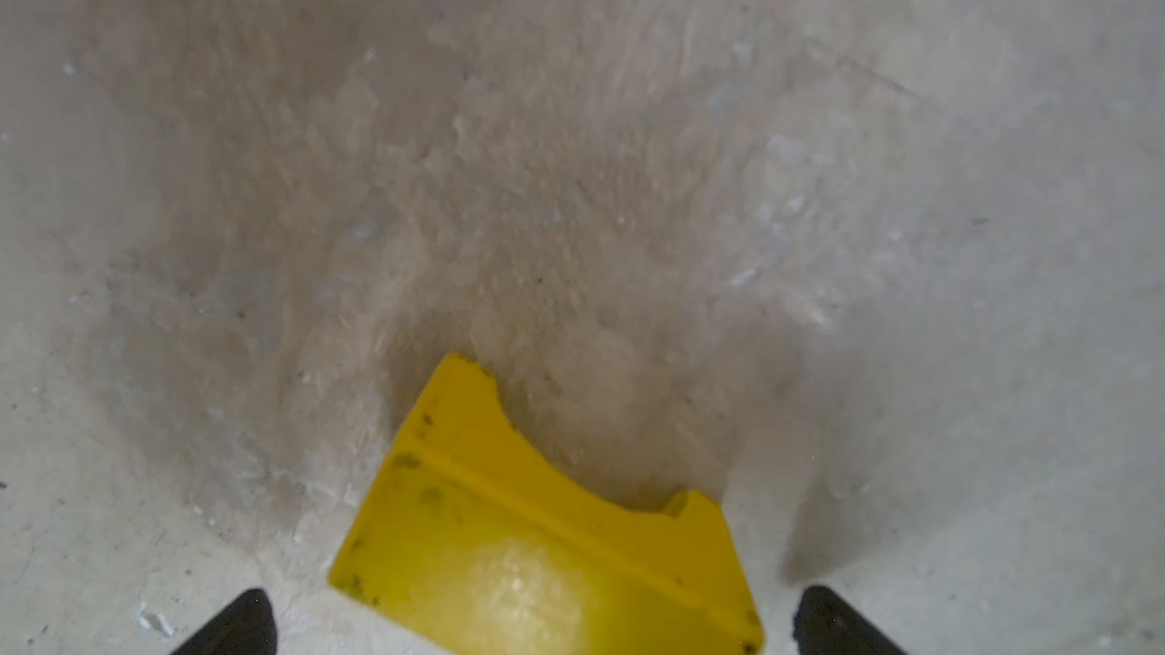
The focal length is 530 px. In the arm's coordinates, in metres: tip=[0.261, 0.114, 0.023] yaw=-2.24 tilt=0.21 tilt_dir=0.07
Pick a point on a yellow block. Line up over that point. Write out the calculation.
Yellow block: at (595, 600)
Where the gripper would land: (527, 621)
Error right in the picture: about 0.011 m
Error up in the picture: about 0.018 m
Picture right, in the arm's axes = (cos(yaw), sin(yaw)) = (cos(-2.24), sin(-2.24)) = (-0.620, -0.784)
Picture up, in the arm's axes = (-sin(yaw), cos(yaw)) = (0.784, -0.620)
Move = error right * picture right + error up * picture up = 0.011 * (-0.620, -0.784) + 0.018 * (0.784, -0.620) = (0.007, -0.020) m
Goal = tip + move = (0.261, 0.114) + (0.007, -0.020) = (0.268, 0.094) m
Distance to move = sqrt(0.007^2 + (-0.020)^2) = 0.021 m
Lined up already (within 0.02 m)? 0.021 >= 0.02, so no
